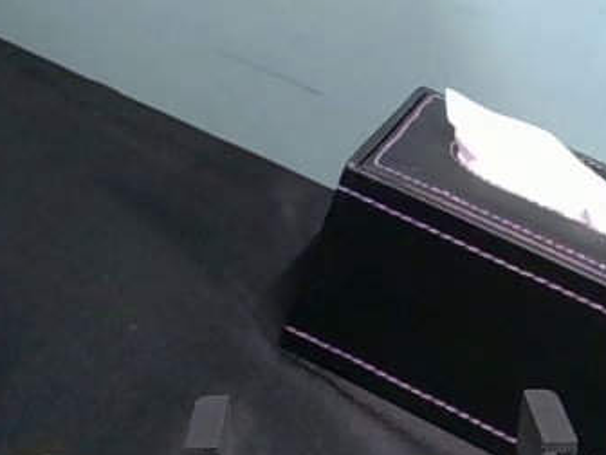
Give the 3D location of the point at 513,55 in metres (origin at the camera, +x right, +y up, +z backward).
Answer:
(0.185, 0.152, -0.614)

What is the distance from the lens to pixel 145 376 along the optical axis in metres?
0.279

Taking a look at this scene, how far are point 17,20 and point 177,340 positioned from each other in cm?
62.8

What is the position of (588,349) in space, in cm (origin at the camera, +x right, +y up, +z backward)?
(10.6, -4.5, -26.0)

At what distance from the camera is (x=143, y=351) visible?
290 millimetres

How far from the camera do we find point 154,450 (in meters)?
0.253

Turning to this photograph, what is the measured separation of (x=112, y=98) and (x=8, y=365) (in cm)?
23.9

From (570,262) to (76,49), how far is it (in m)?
0.664

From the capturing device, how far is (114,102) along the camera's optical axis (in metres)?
0.459

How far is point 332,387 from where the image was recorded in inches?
11.89

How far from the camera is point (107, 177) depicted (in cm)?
38.5

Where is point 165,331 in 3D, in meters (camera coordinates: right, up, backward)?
(-0.058, -0.043, -0.302)

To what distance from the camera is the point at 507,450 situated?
0.291m

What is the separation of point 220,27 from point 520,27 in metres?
0.291

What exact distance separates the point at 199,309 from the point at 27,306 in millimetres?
71

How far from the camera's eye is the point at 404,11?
63.3 cm

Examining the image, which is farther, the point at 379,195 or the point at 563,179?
the point at 563,179

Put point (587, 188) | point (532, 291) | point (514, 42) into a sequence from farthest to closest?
point (514, 42) > point (587, 188) > point (532, 291)

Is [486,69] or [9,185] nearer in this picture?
[9,185]

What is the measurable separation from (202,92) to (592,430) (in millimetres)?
564

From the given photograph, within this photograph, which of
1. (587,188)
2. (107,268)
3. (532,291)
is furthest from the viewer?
(107,268)

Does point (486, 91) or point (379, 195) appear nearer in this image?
point (379, 195)

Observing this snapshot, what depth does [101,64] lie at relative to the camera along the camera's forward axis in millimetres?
777
